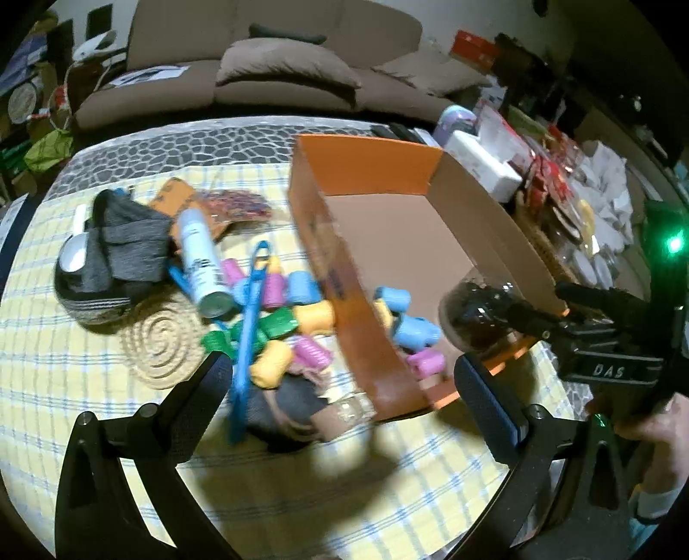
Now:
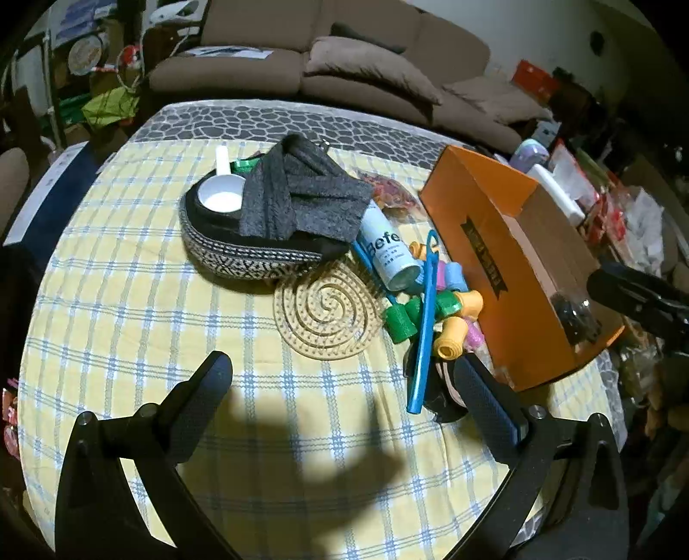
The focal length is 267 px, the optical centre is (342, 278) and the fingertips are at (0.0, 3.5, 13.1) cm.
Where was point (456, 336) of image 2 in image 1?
[265, 364]
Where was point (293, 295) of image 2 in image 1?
[131, 332]
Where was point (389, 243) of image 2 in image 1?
[196, 271]
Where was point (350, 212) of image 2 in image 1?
[146, 253]
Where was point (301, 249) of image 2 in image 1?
[112, 297]
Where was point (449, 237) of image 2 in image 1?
[308, 240]
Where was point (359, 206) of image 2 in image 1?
[154, 245]
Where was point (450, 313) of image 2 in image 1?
[284, 332]
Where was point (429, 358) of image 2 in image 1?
[248, 386]
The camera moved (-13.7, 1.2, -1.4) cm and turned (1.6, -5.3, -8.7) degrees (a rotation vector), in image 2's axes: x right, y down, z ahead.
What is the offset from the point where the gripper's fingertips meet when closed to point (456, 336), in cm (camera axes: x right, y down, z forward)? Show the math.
Same point in image 1: (265, 364)
Lens distortion: too large to triangulate
Estimated depth ≈ 19.6 cm
Right of the camera ≈ 9.1 cm
Down from the camera ≈ 4.7 cm
From the fingertips = (right, down, depth) - fingertips = (9.1, 4.7, 19.6) - (0.0, 3.5, 13.1) = (9.1, 1.2, 6.5) cm
Between the fingers? no
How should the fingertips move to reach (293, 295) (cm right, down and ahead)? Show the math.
Same point in image 1: (131, 332)
Lens distortion: too large to triangulate
Estimated depth ≈ 20.8 cm
Right of the camera = (x - centre x) * depth / focal length = (293 - 342) * 20.8 / 267 = -3.8 cm
Down from the camera = (y - centre y) * depth / focal length = (295 - 278) * 20.8 / 267 = 1.3 cm
From the fingertips = (right, down, depth) - fingertips = (-3.8, 1.3, 20.8) - (0.0, 3.5, 13.1) = (-3.8, -2.2, 7.7) cm
Between the fingers? no
